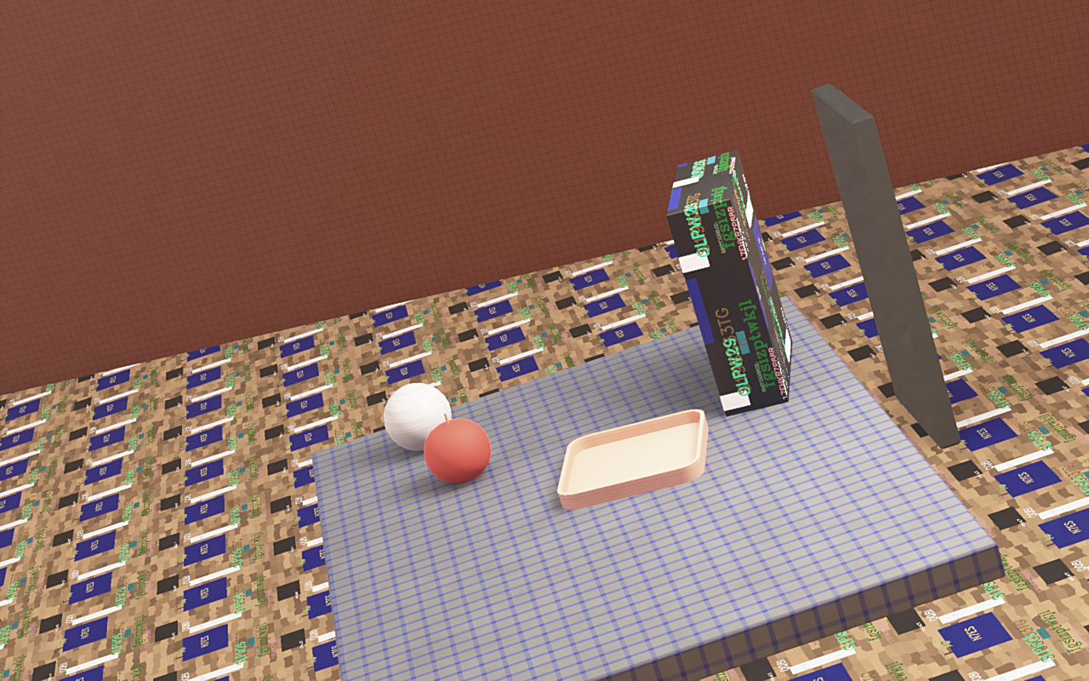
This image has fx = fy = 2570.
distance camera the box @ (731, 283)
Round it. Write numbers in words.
two hundred thirty-three centimetres
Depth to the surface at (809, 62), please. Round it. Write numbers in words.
five hundred seven centimetres
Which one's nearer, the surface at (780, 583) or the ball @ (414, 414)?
the surface at (780, 583)
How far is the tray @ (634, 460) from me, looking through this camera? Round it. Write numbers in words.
two hundred thirty-four centimetres
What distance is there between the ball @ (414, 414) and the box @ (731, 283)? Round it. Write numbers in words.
thirty-six centimetres
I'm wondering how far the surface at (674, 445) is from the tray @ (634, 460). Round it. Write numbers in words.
four centimetres
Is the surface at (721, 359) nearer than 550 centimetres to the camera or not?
yes
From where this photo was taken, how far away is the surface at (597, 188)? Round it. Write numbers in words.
five hundred twenty-five centimetres
